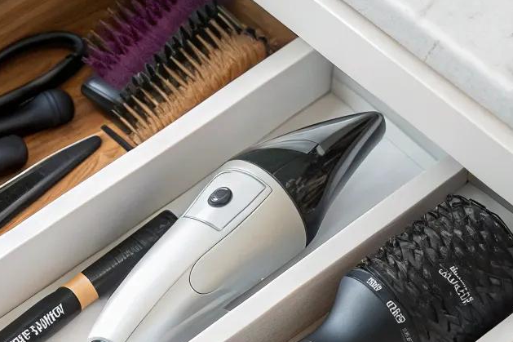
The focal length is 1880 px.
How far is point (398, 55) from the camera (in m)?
0.986
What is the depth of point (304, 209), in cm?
103.2
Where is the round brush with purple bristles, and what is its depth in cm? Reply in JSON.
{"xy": [143, 27], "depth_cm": 117.7}
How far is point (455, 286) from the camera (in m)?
0.971
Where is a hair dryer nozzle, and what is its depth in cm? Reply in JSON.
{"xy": [318, 162], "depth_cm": 103.5}
